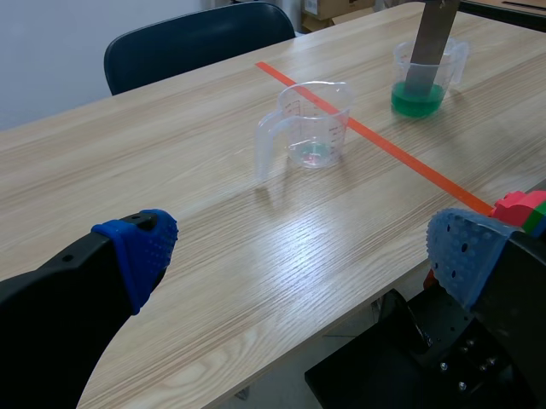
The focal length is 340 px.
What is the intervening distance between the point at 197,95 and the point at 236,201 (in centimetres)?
29.8

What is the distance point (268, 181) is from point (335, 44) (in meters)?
0.46

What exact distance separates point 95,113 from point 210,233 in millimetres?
385

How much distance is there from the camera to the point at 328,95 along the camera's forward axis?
433mm

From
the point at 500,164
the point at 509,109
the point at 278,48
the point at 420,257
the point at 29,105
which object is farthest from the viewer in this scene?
the point at 29,105

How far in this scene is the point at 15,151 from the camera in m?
0.53

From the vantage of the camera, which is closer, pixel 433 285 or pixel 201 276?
pixel 201 276

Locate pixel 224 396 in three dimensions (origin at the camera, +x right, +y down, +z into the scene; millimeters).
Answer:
(-41, 150, 268)

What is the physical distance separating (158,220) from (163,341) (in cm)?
23.9

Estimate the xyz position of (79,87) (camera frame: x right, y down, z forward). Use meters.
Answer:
(-0.656, -0.416, 1.109)

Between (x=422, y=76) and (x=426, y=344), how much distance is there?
0.38 meters

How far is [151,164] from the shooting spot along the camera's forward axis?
482 mm

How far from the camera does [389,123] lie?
0.51 meters

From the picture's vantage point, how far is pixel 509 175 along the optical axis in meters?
0.41

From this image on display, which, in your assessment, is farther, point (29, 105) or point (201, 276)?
point (29, 105)

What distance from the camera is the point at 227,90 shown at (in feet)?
2.03

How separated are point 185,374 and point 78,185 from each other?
32.0 cm

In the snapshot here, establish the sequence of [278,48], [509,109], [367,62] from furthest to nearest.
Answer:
1. [278,48]
2. [367,62]
3. [509,109]

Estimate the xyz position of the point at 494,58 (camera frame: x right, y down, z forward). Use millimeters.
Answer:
(413, -290, 627)

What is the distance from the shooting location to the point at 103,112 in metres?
0.60

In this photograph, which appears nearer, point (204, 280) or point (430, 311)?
point (204, 280)

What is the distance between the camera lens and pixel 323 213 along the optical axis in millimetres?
391

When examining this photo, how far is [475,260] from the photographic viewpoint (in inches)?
3.32
